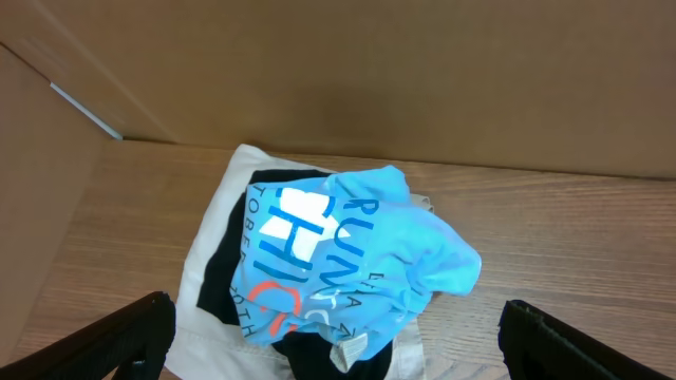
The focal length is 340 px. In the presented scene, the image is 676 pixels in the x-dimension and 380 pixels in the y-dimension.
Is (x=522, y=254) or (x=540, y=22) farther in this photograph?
(x=522, y=254)

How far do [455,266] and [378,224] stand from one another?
0.10 meters

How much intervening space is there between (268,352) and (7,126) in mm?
402

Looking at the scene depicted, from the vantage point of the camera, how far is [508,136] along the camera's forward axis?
416 millimetres

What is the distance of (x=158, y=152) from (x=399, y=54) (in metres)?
0.41

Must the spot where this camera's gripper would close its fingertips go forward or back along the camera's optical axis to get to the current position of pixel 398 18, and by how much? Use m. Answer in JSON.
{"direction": "forward", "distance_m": 0.183}

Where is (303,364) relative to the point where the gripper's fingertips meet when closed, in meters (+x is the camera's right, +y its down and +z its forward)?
(-0.033, 0.128, 0.223)

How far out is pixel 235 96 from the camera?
399 millimetres

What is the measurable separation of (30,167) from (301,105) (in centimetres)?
35.7

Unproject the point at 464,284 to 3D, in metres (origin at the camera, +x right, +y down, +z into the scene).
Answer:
(0.129, 0.097, 0.355)

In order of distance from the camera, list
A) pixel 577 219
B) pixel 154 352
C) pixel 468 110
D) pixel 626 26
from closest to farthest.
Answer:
pixel 154 352, pixel 626 26, pixel 468 110, pixel 577 219

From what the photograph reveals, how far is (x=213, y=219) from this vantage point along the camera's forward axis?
417mm

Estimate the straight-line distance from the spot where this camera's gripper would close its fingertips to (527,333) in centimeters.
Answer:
4.8

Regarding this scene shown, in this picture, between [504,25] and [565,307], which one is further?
[565,307]

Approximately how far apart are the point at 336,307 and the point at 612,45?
326mm

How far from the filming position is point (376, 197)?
0.36m

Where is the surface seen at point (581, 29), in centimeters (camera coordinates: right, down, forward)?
(19.2, -12.9, 27.0)

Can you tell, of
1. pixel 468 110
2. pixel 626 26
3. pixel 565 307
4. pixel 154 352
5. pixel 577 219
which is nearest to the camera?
pixel 154 352

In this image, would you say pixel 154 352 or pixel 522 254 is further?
pixel 522 254

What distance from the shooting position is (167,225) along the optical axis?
485 millimetres

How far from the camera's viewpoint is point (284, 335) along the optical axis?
33.1 cm

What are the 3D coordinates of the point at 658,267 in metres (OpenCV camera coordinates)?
(0.394, 0.095, 0.420)

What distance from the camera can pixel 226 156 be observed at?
52.2cm

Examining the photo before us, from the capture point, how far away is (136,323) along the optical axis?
78mm

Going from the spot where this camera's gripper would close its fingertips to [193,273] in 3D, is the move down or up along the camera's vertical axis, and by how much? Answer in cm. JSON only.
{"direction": "down", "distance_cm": 6.2}

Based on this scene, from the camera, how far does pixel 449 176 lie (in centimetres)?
48.5

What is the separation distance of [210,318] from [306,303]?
130 mm
